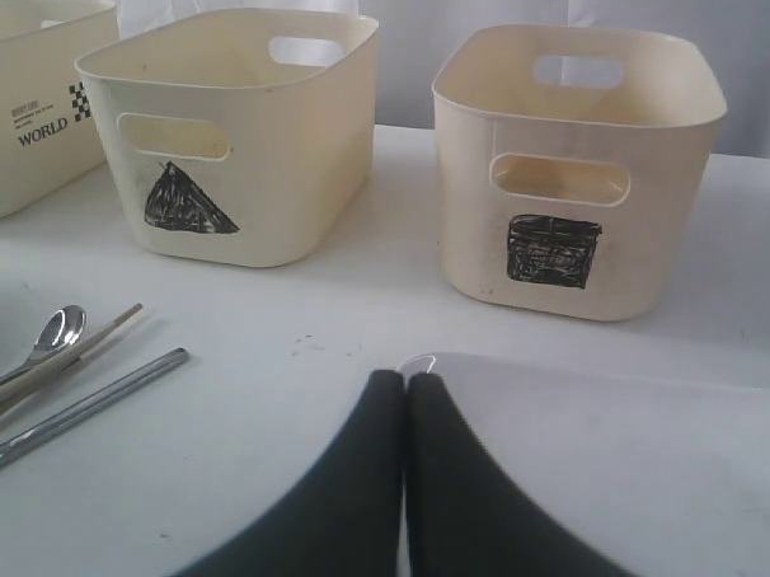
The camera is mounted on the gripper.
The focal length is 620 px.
Query: Operator question: is the large white plate at (660,463) to the gripper's left in this view? Yes or no?
Result: no
Query: Along the approach direction, how far must the gripper still advance to reach the large white plate at (660,463) in mm? Just the number.
Result: 169
Query: From the hand camera, give the large white plate at (660,463)'s vertical offset from the gripper centerline. Give it in mm. Just the number. Positive means up.
Result: -150
